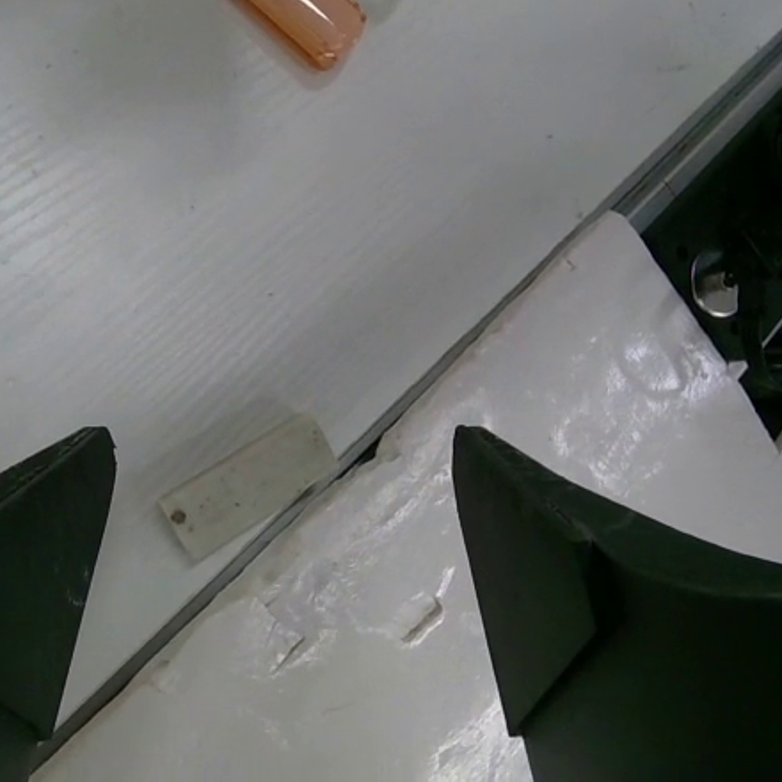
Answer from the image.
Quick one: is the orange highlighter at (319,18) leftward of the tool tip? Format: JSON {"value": false}
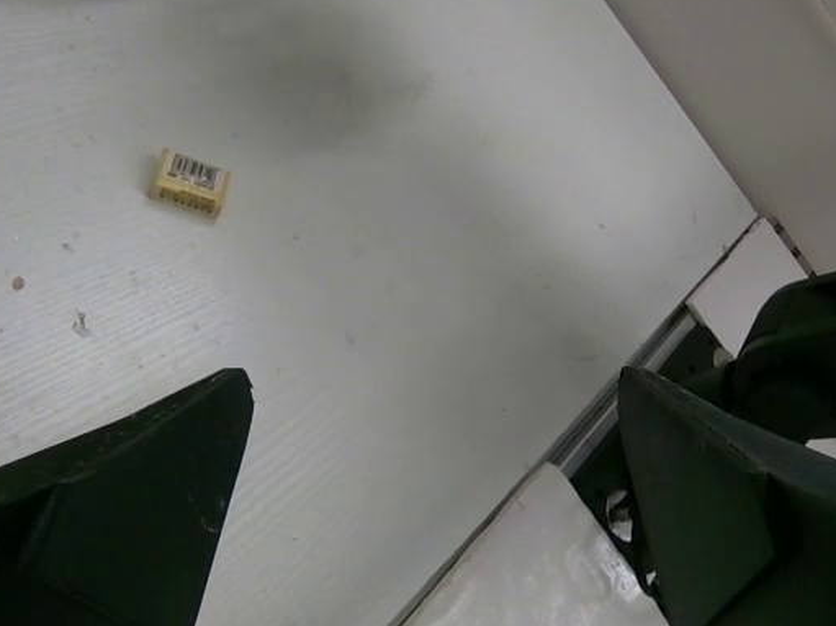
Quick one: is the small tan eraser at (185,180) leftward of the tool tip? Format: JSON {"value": true}
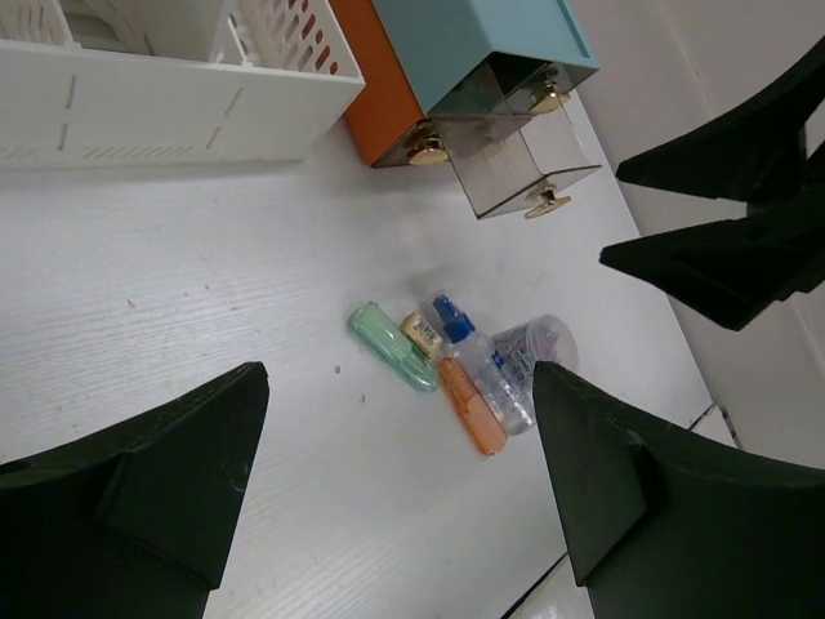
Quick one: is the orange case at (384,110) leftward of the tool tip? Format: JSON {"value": true}
